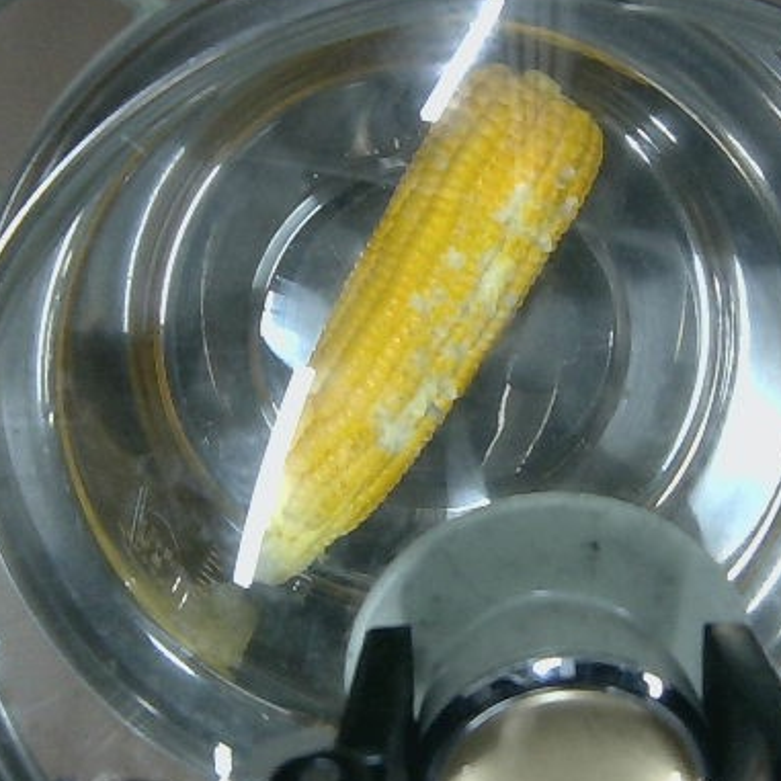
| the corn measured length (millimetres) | 153 |
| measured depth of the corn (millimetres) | 255 |
